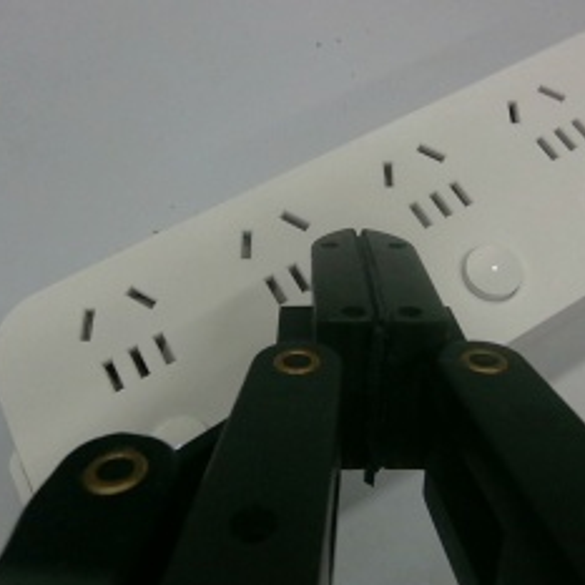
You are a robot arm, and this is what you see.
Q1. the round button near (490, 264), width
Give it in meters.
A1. Width-wise, the round button near (490, 264) comes in at 0.014 m.

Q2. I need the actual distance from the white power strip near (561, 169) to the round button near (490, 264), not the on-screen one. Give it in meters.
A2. The direct distance between the white power strip near (561, 169) and the round button near (490, 264) works out to 0.037 m.

